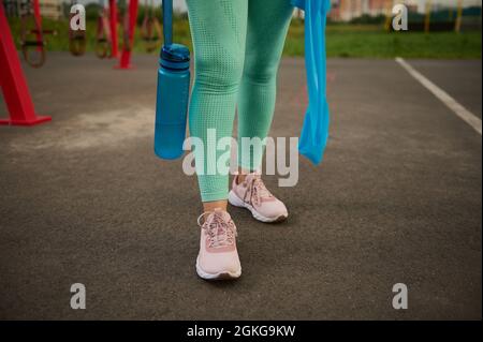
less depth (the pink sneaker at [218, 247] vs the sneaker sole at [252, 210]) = the pink sneaker
